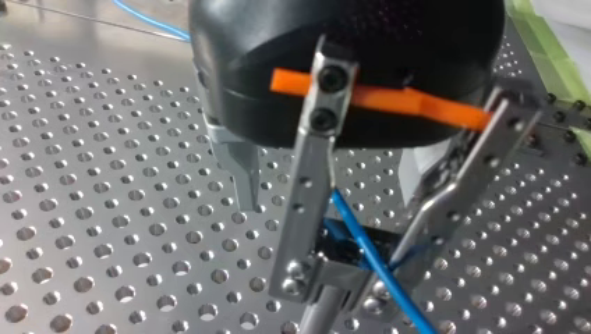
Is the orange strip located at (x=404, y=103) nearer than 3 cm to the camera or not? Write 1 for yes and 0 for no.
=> 0
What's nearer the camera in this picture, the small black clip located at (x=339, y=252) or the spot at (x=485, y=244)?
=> the small black clip located at (x=339, y=252)
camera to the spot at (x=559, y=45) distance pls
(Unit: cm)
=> 50.8 cm
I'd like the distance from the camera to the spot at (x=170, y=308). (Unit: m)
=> 0.203 m
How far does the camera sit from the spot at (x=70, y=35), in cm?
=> 34.7 cm
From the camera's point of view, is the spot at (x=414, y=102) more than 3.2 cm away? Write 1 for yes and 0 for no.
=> 1
